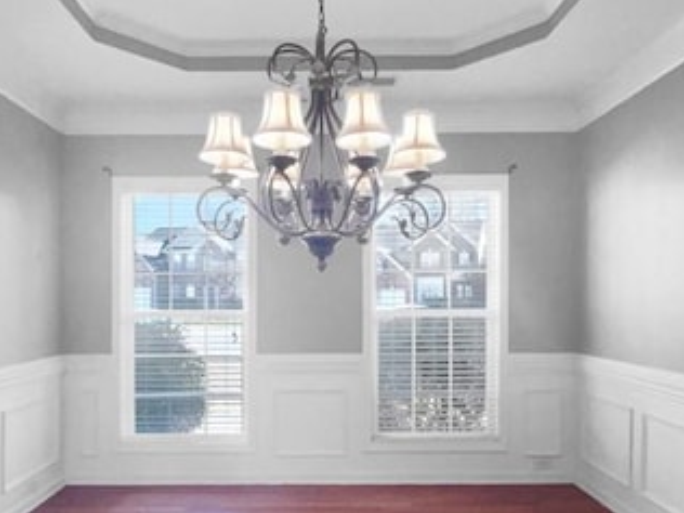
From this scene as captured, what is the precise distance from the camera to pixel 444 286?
16.5 ft

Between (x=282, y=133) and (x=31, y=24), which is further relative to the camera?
(x=31, y=24)

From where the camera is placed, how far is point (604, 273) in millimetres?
4496

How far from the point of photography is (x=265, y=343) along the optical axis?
490 cm

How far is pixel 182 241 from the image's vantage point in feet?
16.5

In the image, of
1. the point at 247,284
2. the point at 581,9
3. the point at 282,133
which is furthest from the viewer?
the point at 247,284

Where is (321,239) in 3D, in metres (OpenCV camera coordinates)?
(-0.08, -0.05, 2.67)

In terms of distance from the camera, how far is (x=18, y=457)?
13.2ft

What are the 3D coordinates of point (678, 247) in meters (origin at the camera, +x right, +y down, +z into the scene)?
(1.68, -0.03, 3.58)

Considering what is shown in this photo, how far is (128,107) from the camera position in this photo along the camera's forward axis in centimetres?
489

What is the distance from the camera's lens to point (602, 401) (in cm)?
442

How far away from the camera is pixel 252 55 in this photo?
13.7 feet

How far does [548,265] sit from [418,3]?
215 centimetres

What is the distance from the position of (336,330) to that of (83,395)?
1.84m

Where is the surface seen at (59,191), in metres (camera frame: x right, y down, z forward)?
(-1.96, -0.43, 4.90)

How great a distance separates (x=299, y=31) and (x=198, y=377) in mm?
2418

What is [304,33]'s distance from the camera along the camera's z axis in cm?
402

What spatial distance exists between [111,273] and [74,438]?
1184mm

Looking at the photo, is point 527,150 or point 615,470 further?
point 527,150

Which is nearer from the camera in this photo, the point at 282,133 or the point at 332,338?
the point at 282,133

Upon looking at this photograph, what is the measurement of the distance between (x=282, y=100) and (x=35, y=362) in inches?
115

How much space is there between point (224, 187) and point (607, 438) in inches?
119

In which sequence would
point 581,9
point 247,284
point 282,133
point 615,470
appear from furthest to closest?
point 247,284 → point 615,470 → point 581,9 → point 282,133
